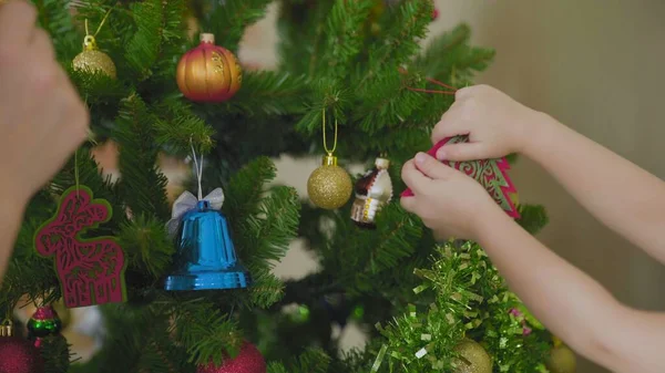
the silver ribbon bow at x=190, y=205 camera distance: 33.6 in
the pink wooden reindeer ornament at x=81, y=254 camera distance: 30.2 in
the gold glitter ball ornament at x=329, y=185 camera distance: 35.9 in
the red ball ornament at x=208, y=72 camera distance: 34.1 in
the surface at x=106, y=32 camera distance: 35.6 in
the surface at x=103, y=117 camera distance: 36.0 in
